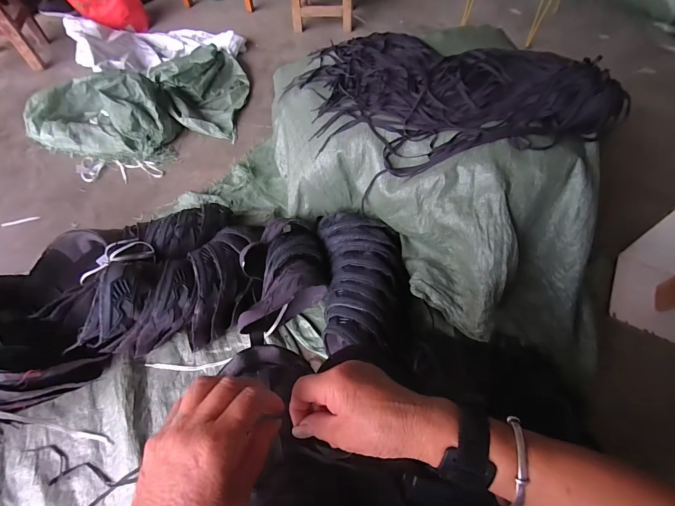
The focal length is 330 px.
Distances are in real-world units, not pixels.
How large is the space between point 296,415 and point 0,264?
1195 mm

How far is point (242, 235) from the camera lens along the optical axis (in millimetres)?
826

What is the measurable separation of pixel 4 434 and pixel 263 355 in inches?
30.05

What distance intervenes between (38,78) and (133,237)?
1.430 metres

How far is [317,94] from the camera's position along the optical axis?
0.825m

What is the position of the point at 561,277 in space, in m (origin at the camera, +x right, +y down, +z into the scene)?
(0.502, 0.054, 0.747)

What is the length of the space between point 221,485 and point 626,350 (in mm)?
1005

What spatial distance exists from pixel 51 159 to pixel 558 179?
162.6cm

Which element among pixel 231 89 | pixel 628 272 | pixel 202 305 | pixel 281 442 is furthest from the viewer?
pixel 231 89

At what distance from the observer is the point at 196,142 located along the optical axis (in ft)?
4.060

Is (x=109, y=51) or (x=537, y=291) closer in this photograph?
(x=537, y=291)

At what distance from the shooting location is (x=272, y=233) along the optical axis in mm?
795

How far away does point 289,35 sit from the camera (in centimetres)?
171.5

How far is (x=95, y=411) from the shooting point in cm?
74.7

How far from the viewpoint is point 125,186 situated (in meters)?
1.141

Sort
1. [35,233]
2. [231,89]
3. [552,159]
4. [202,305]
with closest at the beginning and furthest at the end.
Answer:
[552,159]
[202,305]
[35,233]
[231,89]

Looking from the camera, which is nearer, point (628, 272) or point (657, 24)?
point (628, 272)

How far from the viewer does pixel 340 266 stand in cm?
77.5

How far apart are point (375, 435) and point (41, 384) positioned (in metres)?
0.725

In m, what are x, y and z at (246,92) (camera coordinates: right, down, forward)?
(-0.374, -0.663, 1.373)

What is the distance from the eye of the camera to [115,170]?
117.1 centimetres

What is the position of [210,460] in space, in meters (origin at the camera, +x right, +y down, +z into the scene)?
(-0.082, 0.134, 0.214)

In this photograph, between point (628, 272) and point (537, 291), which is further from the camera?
point (628, 272)
